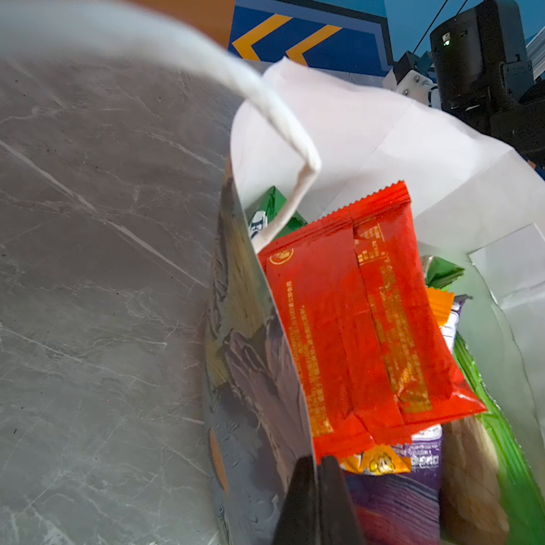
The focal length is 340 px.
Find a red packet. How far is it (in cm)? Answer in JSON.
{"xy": [385, 385], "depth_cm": 12.5}
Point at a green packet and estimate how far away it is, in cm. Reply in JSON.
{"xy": [497, 520], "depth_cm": 17.9}
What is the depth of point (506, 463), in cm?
17.8
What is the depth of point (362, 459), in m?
0.15
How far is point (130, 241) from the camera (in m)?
0.34
